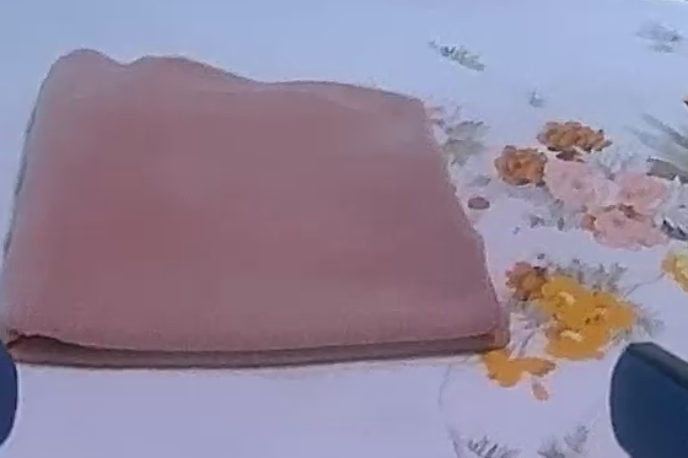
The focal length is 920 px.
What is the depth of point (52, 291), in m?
0.375
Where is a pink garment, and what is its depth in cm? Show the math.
Pixel: (199, 215)
Edge pixels: (17, 202), (480, 241)
Apparent size = sqrt((480 - 17)^2 + (241 - 202)^2) = 465 px
Real size ≈ 22.6 cm
Distance = focal length * real size / apparent size = 920 * 22.6 / 465 = 44.7 cm
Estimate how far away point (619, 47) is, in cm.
79.6
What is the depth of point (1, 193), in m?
0.513
